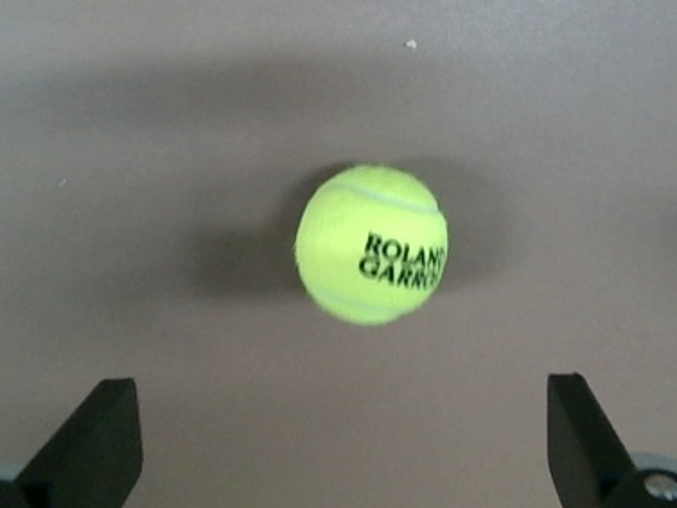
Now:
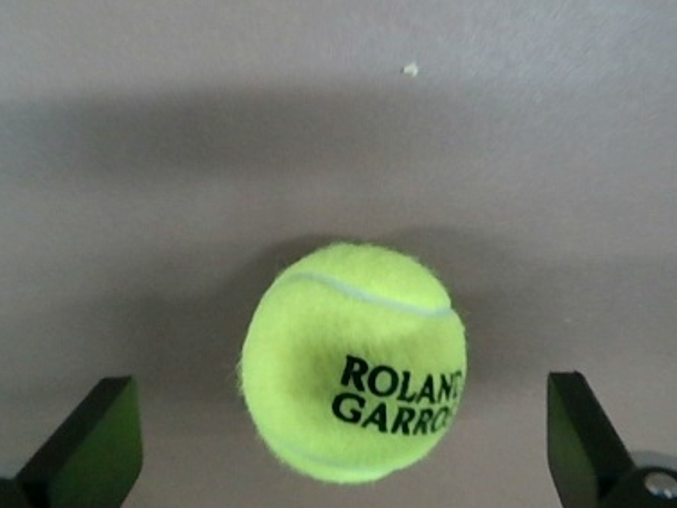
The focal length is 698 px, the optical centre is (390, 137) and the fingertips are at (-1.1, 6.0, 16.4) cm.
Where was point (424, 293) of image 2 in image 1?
[419, 197]
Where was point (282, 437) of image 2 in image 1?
[324, 287]
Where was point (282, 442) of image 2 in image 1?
[324, 291]
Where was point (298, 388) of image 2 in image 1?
[336, 255]
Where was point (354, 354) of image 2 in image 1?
[373, 232]
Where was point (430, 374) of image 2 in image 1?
[422, 246]
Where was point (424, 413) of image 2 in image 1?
[418, 274]
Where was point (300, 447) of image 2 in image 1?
[337, 293]
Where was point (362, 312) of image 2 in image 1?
[378, 208]
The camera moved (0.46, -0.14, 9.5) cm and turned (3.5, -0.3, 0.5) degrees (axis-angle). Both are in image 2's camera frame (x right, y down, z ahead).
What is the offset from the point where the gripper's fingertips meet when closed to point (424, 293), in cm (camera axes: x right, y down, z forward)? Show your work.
Match in image 1: (419, 197)
Lens distortion: small
Without the rotation = (419, 197) rotated by (-3.5, 0.3, -0.5) degrees = (424, 240)
Parallax in y = 240 - 293 = -53 px
Pixels from centre = 240 - 137 = 103 px
Depth = (focal length × move down - pixels from centre × move ahead) / parallax = (698 × (-0.14) - 103 × 9.5) / (-53) = (-97.72 - 978.5) / (-53) = -1076.22 / (-53) = 20.3 cm
Right of the camera = (x - centre x) × depth / focal length = (424 - 390) × 20.3 / 698 = 1.0 cm
Down from the camera = (y - centre y) × depth / focal length = (293 - 137) × 20.3 / 698 = 4.5 cm
Offset = (right, down, depth) - fingertips = (1.0, 4.5, 20.3) - (-1.1, 6.0, 16.4) = (2.1, -1.5, 3.9) cm
Between the fingers? no
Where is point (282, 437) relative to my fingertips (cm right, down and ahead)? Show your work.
Match in image 1: (324, 287)
Lens distortion: small
Without the rotation = (324, 287) rotated by (-3.5, 0.3, -0.5) degrees = (328, 333)
Parallax in y = 333 - 437 = -104 px
Pixels from centre = 333 - 137 = 196 px
Depth = (focal length × move down - pixels from centre × move ahead) / parallax = (698 × (-0.14) - 196 × 9.5) / (-104) = (-97.72 - 1862) / (-104) = -1959.72 / (-104) = 18.8 cm
Right of the camera = (x - centre x) × depth / focal length = (282 - 390) × 18.8 / 698 = -2.9 cm
Down from the camera = (y - centre y) × depth / focal length = (437 - 137) × 18.8 / 698 = 8.1 cm
Offset = (right, down, depth) - fingertips = (-2.9, 8.1, 18.8) - (-1.1, 6.0, 16.4) = (-1.8, 2.1, 2.4) cm
Between the fingers? no
